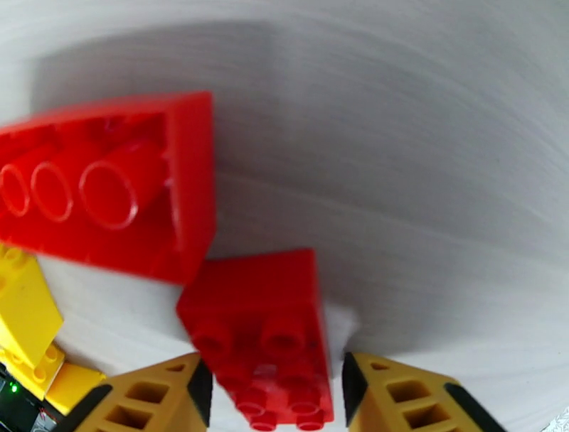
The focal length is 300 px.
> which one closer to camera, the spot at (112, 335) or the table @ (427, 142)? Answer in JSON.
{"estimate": "table @ (427, 142)"}
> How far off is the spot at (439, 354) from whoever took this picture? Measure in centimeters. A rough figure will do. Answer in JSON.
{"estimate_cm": 9}
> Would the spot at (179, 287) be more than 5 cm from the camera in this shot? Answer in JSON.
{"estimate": true}
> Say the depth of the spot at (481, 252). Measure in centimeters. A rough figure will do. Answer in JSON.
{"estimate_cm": 7}
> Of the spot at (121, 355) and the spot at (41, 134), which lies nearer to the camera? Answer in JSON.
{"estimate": "spot at (41, 134)"}
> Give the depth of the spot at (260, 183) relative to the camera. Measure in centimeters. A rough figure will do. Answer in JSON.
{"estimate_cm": 7}
